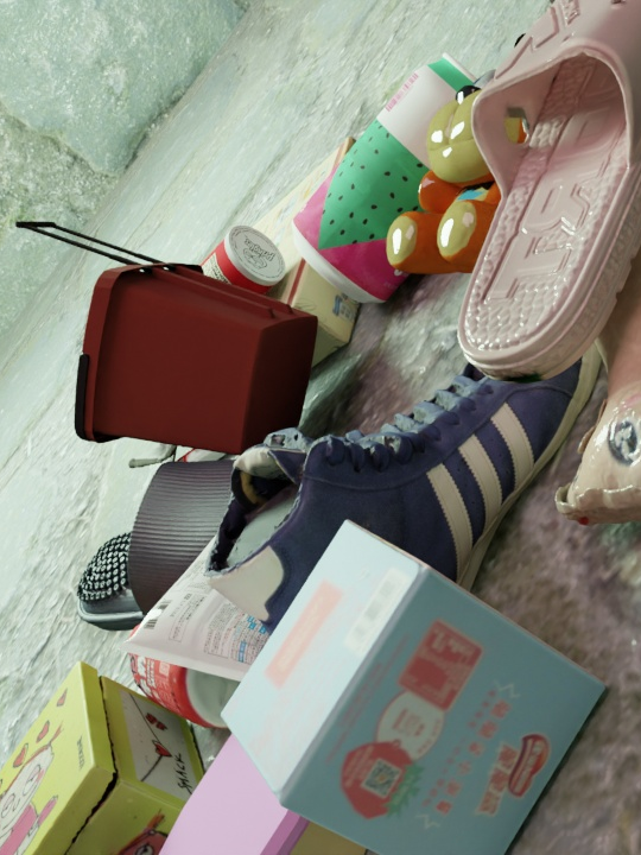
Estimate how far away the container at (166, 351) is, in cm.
74.7
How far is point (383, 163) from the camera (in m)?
0.717
